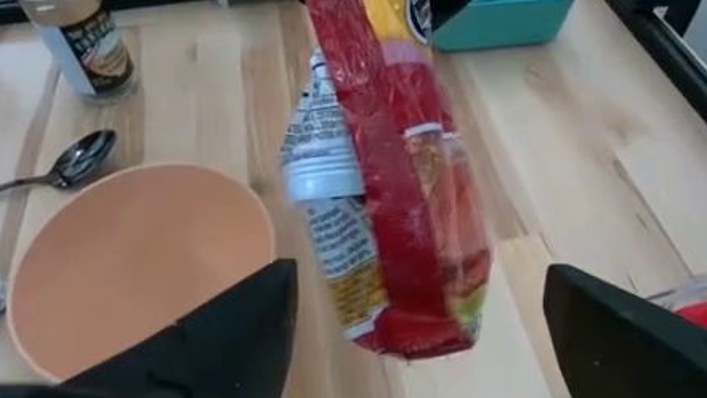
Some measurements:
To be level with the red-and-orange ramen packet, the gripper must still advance 30 millimetres.
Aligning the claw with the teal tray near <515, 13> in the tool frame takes 121 millimetres to the right and 43 millimetres up.
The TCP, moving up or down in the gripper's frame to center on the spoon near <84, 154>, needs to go 62 millimetres down.
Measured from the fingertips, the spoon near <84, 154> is 401 millimetres away.
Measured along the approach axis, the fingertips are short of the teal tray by 423 millimetres.
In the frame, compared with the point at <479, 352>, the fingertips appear higher.
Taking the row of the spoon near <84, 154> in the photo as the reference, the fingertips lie below it.
